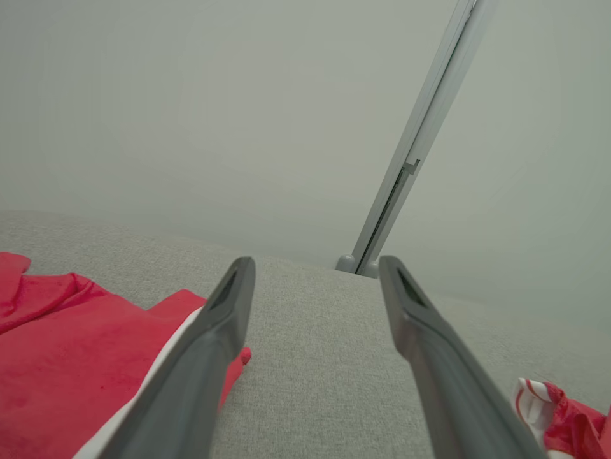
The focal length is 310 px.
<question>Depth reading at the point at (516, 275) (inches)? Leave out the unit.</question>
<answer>32.3</answer>
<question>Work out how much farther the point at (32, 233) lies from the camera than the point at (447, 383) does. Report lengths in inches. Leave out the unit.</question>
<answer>10.6</answer>
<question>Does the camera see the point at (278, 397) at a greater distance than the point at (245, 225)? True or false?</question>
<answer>false</answer>
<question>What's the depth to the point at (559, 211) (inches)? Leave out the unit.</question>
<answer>29.1</answer>
